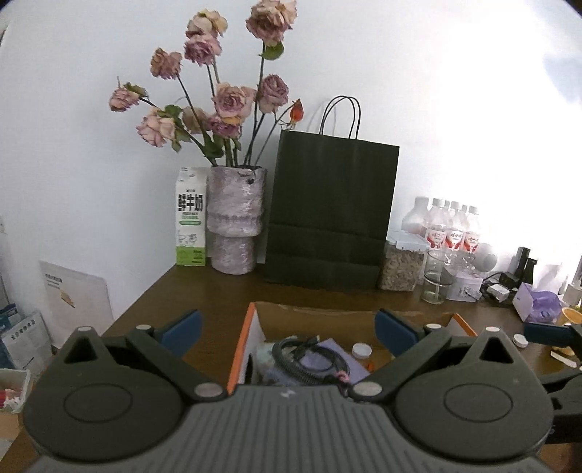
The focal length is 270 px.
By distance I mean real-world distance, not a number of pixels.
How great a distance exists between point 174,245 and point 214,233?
0.733 ft

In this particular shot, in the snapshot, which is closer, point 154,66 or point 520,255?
point 154,66

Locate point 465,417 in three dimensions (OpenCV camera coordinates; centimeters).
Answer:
(3.9, 3.8, 4.1)

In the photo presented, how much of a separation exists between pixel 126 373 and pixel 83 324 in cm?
118.7

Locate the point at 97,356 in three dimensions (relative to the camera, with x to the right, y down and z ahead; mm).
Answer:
(-59, 35, 63)

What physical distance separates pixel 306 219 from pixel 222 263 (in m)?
0.222

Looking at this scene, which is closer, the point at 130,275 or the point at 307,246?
the point at 307,246

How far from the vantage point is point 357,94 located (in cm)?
58.4

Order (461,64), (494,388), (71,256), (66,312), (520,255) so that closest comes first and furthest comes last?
(494,388) → (461,64) → (520,255) → (71,256) → (66,312)

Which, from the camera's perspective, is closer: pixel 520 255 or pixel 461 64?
pixel 461 64

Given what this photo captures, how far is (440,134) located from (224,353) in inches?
27.64

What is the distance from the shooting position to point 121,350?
7.9 centimetres

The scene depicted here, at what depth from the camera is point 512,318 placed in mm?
490

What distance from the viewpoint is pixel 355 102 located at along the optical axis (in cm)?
58.9

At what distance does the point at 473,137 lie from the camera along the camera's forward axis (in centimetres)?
58.5

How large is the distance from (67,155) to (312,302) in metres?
0.922

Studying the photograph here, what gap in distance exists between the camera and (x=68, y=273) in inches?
31.39

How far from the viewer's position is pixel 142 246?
742 millimetres

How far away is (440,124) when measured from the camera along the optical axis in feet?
1.923

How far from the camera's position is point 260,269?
663mm

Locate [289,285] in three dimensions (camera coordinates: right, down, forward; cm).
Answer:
(0.1, 9.4, 61.1)

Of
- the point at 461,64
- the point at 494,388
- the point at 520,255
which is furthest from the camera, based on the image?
the point at 520,255

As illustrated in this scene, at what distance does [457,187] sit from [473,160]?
0.097 meters
